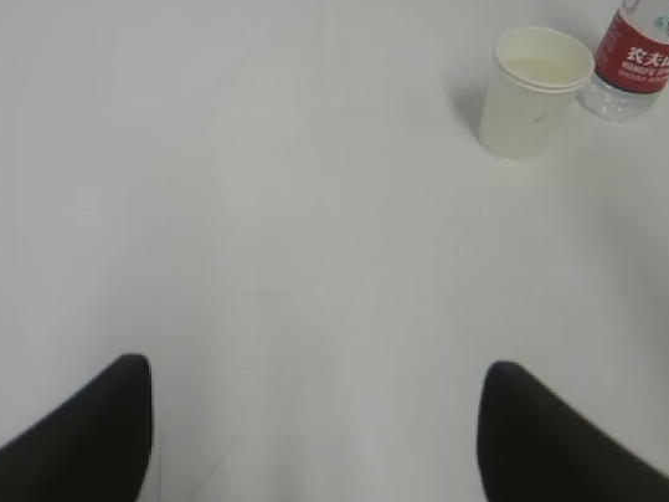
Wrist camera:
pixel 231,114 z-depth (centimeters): 51.1
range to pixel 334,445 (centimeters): 33.9
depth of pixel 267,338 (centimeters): 37.7
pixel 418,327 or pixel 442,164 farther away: pixel 442,164
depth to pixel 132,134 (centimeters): 48.7
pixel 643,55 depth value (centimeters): 48.7
